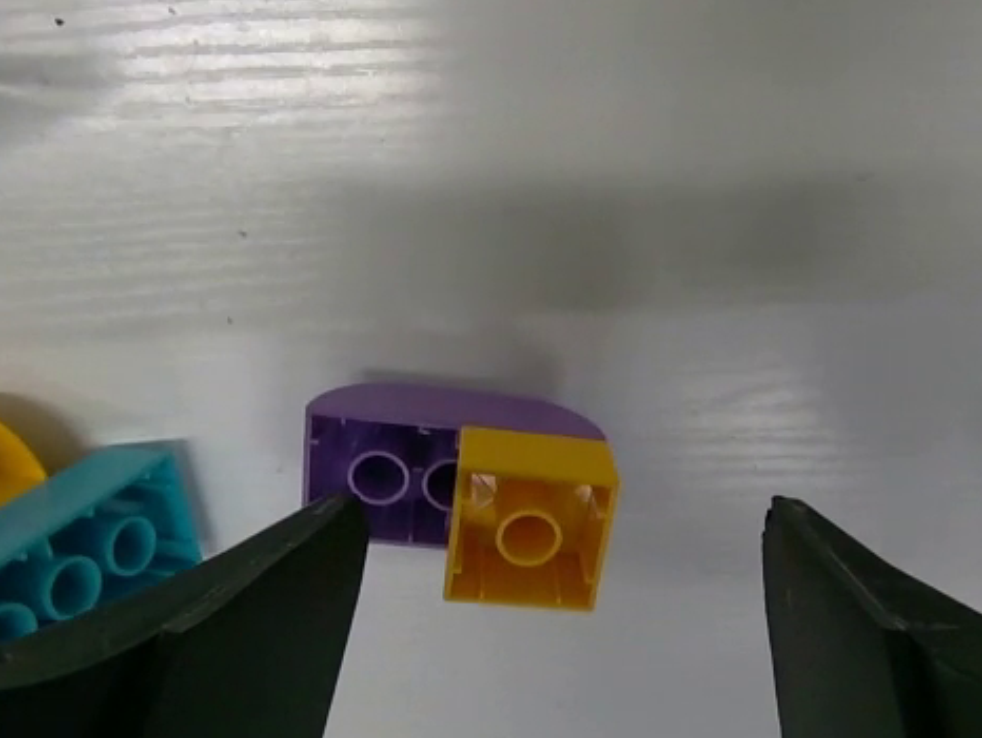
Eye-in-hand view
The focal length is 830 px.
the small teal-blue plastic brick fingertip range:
10 centimetres.
